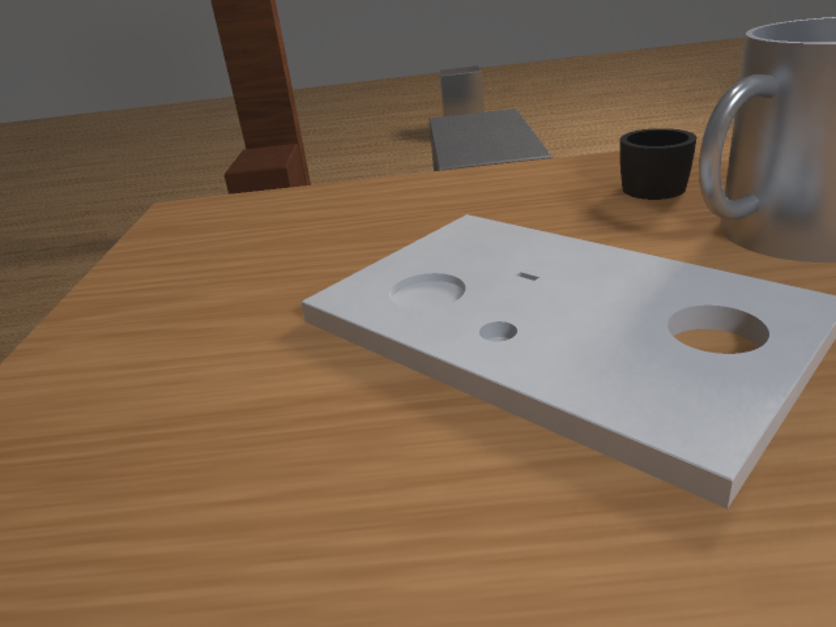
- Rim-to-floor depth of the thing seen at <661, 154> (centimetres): 3.2
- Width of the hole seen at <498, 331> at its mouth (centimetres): 1.7
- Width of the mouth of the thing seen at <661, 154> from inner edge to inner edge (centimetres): 3.9
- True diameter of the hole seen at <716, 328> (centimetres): 3.9
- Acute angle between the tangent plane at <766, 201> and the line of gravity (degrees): 0
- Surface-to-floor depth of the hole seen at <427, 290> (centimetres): 0.5
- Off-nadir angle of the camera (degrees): 61
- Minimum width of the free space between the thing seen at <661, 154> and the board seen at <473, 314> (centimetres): 9.8
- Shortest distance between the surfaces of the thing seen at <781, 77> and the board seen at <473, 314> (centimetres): 3.4
